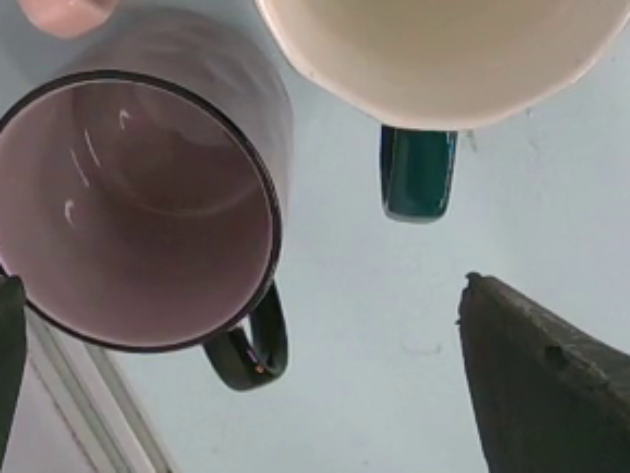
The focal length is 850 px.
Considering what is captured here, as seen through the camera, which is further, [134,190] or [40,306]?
[134,190]

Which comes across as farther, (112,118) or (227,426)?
(227,426)

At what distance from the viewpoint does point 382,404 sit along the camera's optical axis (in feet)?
1.220

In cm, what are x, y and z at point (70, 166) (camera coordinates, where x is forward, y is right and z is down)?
(28.6, -8.4, -2.4)

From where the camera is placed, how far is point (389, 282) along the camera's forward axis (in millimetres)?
343

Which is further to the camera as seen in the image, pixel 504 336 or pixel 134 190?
pixel 134 190

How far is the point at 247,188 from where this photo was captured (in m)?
0.317

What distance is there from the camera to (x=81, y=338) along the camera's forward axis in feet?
0.831

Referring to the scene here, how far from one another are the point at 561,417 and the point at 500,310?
0.027 meters

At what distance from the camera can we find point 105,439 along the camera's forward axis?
420mm

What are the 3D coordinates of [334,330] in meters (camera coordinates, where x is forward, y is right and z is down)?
(0.356, 0.008, 0.038)

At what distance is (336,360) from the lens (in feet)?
1.190

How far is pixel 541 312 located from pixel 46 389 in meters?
0.332

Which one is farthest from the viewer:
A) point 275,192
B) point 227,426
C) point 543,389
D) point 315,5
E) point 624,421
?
point 227,426

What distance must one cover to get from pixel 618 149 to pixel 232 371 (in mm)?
159

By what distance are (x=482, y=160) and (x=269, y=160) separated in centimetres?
11.1

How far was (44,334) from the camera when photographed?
386 millimetres

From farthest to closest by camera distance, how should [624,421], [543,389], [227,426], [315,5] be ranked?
[227,426]
[315,5]
[543,389]
[624,421]

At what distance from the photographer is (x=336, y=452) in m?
0.386

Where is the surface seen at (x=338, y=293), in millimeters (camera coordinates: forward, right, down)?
(347, 9, 23)

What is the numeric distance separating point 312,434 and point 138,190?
0.455 ft

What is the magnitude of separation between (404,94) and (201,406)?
22.4 centimetres

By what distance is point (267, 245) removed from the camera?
242 millimetres
